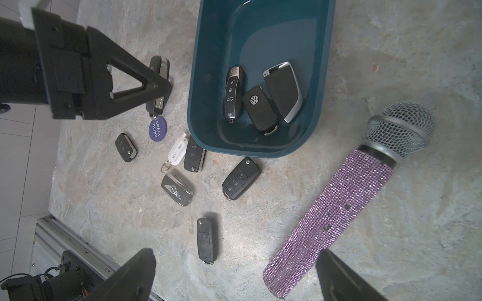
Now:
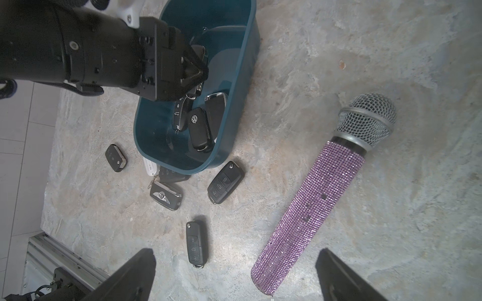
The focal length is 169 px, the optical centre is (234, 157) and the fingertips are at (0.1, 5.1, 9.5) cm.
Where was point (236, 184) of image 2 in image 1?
[251, 184]
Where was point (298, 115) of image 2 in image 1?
[321, 118]
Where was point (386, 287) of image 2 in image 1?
[402, 300]
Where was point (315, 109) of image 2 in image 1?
[340, 113]
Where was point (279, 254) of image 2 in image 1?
[295, 260]
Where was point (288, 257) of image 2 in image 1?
[303, 264]
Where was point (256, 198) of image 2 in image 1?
[271, 200]
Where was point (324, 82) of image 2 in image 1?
[352, 84]
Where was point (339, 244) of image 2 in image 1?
[355, 254]
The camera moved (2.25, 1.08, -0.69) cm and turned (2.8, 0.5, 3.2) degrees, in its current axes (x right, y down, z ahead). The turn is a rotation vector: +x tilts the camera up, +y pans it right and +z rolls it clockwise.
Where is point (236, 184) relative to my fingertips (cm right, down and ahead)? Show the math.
Same point in image 1: (251, 184)
Lens distortion: small
Corrected for the turn = (251, 184) rotated by (-2.8, -0.5, -3.2) degrees = (251, 192)
Shift in x = 251 - 236 = 15 px
Pixels from centre = 251 - 234 = 17 px
Depth = (focal length * move right - pixels from centre * move ahead) / shift = (169 * 2.25 - 17 * (-0.69)) / 15 = (380.25 - (-11.73)) / 15 = 391.98 / 15 = 26.1 cm
Right of the camera ≈ 0.2 cm
Down from the camera ≈ 3.9 cm
Offset = (right, down, depth) - fingertips = (0.2, 3.9, 26.1) - (0.1, 5.1, 9.5) = (0.1, -1.2, 16.6) cm
Would closing now pinch that exact spot? no
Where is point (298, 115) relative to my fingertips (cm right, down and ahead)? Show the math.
Same point in image 1: (321, 118)
Lens distortion: small
Corrected for the turn = (321, 118) rotated by (-2.8, -0.5, -3.2) degrees = (316, 122)
Shift in x = 316 - 298 = 18 px
Pixels from centre = 316 - 234 = 82 px
Depth = (focal length * move right - pixels from centre * move ahead) / shift = (169 * 2.25 - 82 * (-0.69)) / 18 = (380.25 - (-56.58)) / 18 = 436.83 / 18 = 24.3 cm
Right of the camera ≈ 9.2 cm
Down from the camera ≈ -5.6 cm
Offset = (right, down, depth) - fingertips = (9.2, -5.6, 24.3) - (0.1, 5.1, 9.5) = (9.1, -10.7, 14.8) cm
Would closing now pinch that exact spot? no
